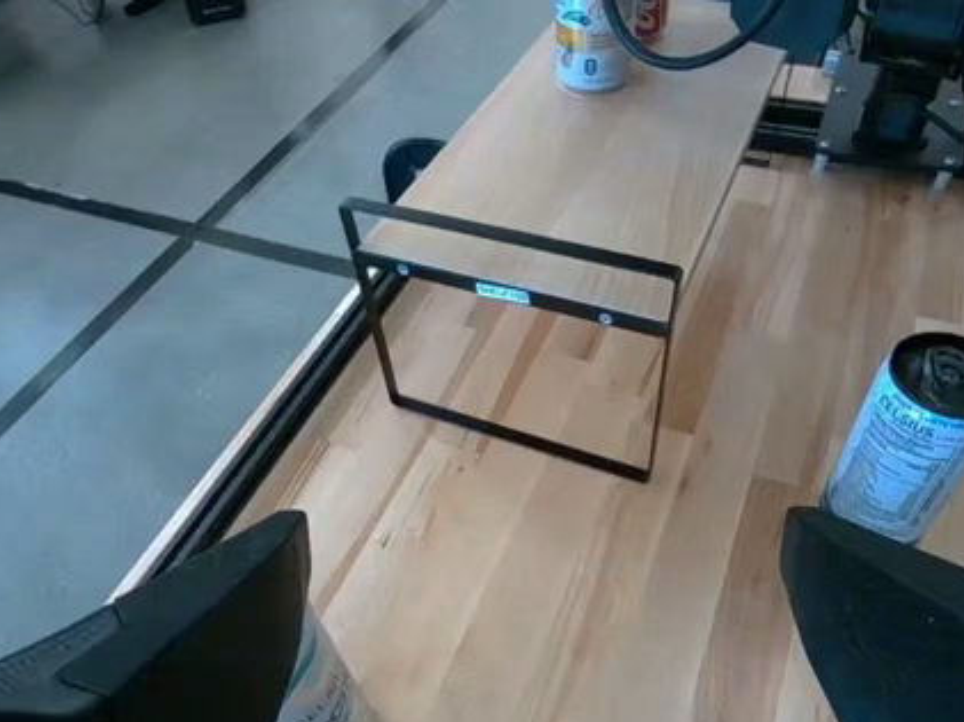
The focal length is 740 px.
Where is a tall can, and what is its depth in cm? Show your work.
Location: (591, 49)
Edge pixels: (557, 46), (621, 46)
Span in the image = 621 - 557 = 64 px
Real span ≈ 4.6 cm
Distance from the camera = focal length × real span / span in the image = 740 × 4.6 / 64 = 53.2 cm
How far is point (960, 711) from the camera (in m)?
0.07
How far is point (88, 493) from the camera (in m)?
1.63
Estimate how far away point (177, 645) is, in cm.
7.0
